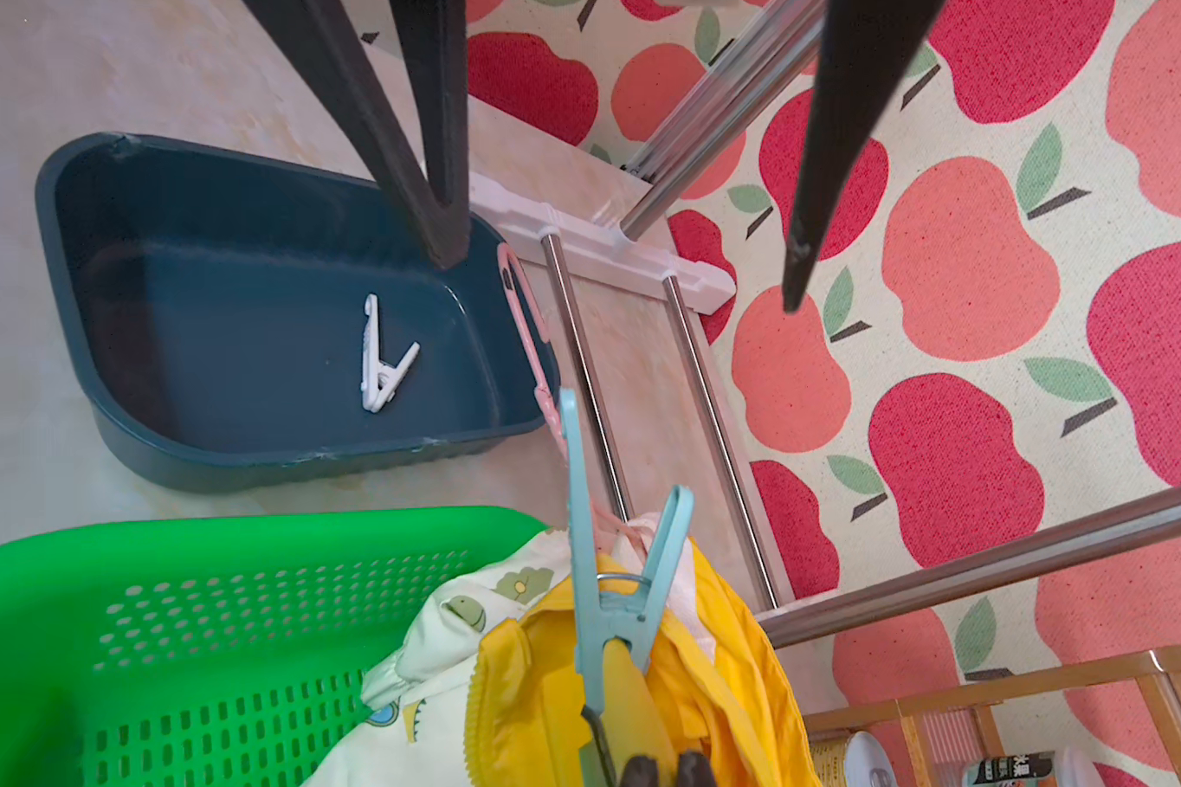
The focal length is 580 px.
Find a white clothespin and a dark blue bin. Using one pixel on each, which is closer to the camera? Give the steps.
White clothespin: at (381, 377), depth: about 38.4 cm
Dark blue bin: at (219, 258), depth: about 34.1 cm
Comparison: 34.1 < 38.4
Closer to the camera: dark blue bin
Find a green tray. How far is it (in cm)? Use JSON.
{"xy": [87, 699], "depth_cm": 23.1}
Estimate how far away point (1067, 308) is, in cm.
49.9
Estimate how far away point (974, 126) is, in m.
0.547
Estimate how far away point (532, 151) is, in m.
0.607
